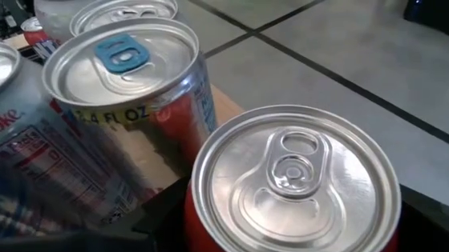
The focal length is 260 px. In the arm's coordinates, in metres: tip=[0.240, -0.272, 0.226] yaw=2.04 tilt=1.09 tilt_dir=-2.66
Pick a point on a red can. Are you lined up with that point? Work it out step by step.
Red can: at (293, 192)
Where the gripper would land if it went straight down: (277, 188)
Offset right in the image: about 0.001 m
Offset up in the image: about -0.023 m
Image right, in the arm's axes = (cos(yaw), sin(yaw)) = (cos(2.04), sin(2.04)) = (-0.452, 0.892)
Image up, in the arm's axes = (-sin(yaw), cos(yaw)) = (-0.892, -0.452)
Move = offset right * image right + offset up * image up = 0.001 * (-0.452, 0.892) + (-0.023) * (-0.892, -0.452) = (0.020, 0.011) m
Target = tip + move = (0.240, -0.272) + (0.020, 0.011) = (0.260, -0.261) m
Distance to move = sqrt(0.020^2 + 0.011^2) = 0.023 m
Lined up (within 0.02 m)? 0.023 >= 0.02, so no
